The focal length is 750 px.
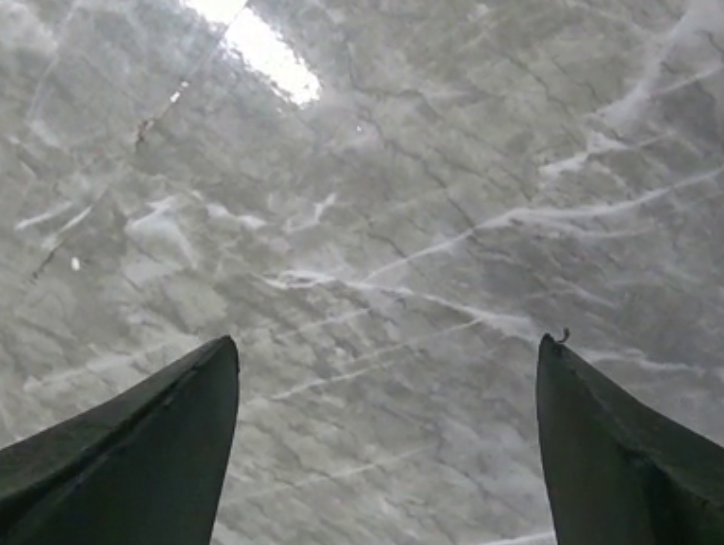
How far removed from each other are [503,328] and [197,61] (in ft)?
0.381

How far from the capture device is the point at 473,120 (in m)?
0.196

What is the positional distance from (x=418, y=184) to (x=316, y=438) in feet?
0.316

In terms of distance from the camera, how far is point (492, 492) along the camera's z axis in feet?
0.792

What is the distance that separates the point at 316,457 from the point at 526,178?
4.72 inches

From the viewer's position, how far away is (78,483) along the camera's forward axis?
83 millimetres

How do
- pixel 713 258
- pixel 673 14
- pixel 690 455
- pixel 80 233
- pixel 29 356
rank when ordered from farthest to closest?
1. pixel 29 356
2. pixel 80 233
3. pixel 713 258
4. pixel 673 14
5. pixel 690 455

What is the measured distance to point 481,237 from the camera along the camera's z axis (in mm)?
208

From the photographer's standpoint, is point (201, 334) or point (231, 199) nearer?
point (231, 199)

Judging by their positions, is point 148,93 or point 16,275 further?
point 16,275

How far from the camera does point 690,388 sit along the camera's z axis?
0.687 feet

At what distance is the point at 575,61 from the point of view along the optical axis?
184mm

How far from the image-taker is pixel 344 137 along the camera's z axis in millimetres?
208

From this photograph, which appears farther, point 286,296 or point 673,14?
point 286,296

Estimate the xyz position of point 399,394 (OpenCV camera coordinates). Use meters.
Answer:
(0.012, 0.039, 0.236)

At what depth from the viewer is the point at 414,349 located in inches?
8.98

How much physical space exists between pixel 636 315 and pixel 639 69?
0.068 meters

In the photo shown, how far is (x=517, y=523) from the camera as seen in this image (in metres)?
0.244

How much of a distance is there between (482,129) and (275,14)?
6.4 cm

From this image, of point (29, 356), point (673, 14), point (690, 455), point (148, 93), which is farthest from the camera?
point (29, 356)

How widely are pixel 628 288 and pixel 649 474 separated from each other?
13.1cm

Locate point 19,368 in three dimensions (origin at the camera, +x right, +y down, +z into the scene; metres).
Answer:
(-0.122, 0.034, 0.274)

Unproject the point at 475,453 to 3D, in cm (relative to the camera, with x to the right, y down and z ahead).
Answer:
(3.7, 5.8, 23.7)
